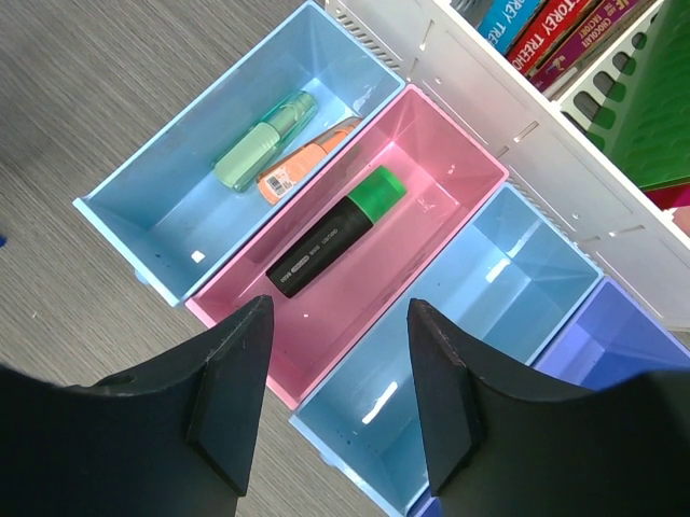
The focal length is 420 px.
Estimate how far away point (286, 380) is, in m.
0.218
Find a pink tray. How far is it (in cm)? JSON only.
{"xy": [449, 175], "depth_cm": 27.3}
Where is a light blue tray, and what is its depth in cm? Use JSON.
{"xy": [162, 209], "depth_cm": 27.0}
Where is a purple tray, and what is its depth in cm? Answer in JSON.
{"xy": [611, 341], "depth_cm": 27.3}
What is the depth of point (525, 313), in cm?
26.6
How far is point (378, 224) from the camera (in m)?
0.289
